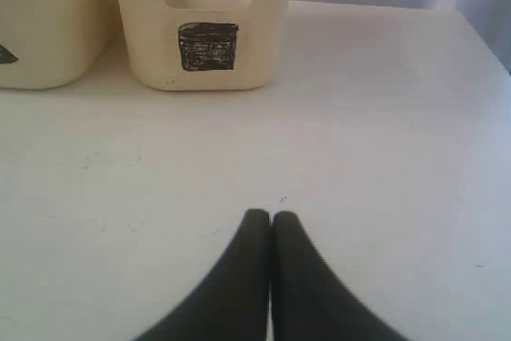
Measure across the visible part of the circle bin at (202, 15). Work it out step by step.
Real size ~ 15.9 cm
Edges: (119, 1), (287, 1)
Size in the image = 287 - 119 = 168 px
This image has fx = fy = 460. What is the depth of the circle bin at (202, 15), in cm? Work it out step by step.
Distance = focal length * real size / size in the image = 460 * 15.9 / 168 = 43.5 cm
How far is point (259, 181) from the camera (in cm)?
38.1
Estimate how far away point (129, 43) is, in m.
0.469
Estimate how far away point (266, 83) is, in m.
0.513
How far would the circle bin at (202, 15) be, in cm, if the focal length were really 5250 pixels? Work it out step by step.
Distance = focal length * real size / size in the image = 5250 * 15.9 / 168 = 496.9 cm
